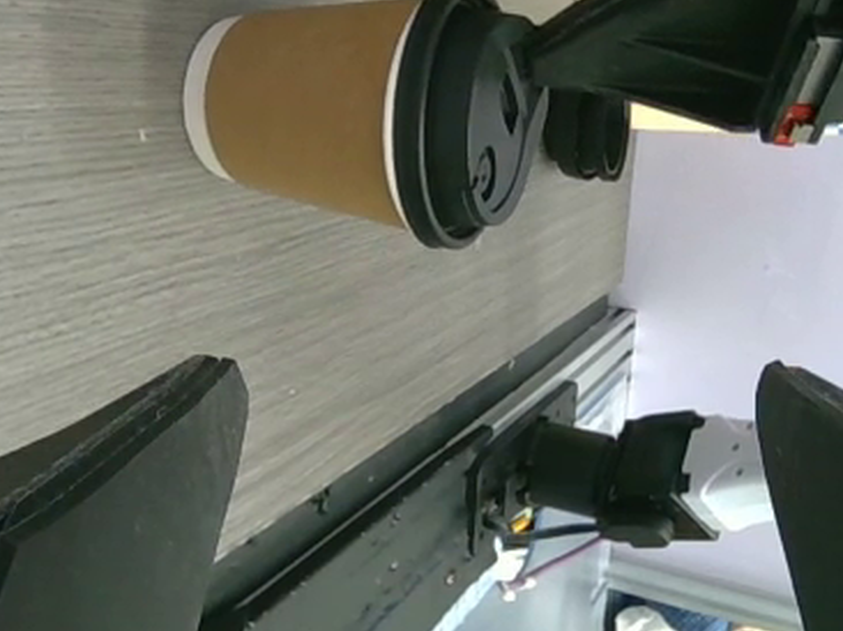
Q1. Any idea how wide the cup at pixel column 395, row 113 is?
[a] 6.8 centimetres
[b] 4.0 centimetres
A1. a

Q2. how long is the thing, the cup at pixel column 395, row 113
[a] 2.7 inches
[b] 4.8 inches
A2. b

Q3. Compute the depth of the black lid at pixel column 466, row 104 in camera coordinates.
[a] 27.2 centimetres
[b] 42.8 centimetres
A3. a

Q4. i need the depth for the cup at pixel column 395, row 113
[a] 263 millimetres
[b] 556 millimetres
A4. a

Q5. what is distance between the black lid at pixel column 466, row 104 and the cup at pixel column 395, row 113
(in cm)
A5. 2.3 centimetres

